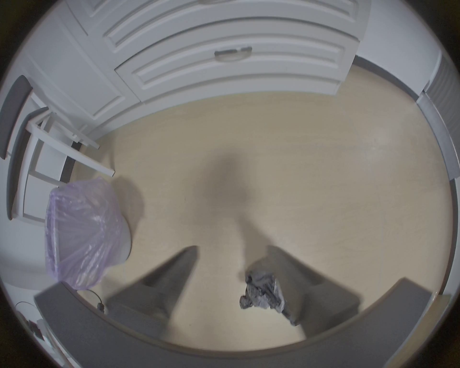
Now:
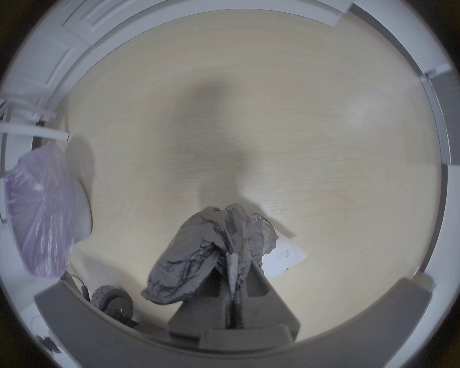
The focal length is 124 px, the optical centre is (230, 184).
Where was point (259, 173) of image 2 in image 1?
[281, 233]
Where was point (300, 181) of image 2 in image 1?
[310, 239]
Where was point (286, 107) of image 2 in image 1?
[300, 186]
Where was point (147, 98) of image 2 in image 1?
[201, 169]
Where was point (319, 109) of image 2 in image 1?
[324, 184]
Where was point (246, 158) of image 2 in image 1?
[273, 223]
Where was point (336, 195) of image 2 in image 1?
[338, 247]
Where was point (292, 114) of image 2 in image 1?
[305, 191]
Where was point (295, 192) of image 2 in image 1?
[306, 246]
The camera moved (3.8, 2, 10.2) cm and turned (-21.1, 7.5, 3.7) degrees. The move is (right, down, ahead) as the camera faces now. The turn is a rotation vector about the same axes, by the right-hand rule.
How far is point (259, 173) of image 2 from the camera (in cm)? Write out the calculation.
Same point in image 1: (281, 233)
Lens distortion: too large to triangulate
Depth by eye ≈ 18.8 cm
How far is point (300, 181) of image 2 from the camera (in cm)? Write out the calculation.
Same point in image 1: (310, 239)
Lens distortion: too large to triangulate
Depth by eye ≈ 18.6 cm
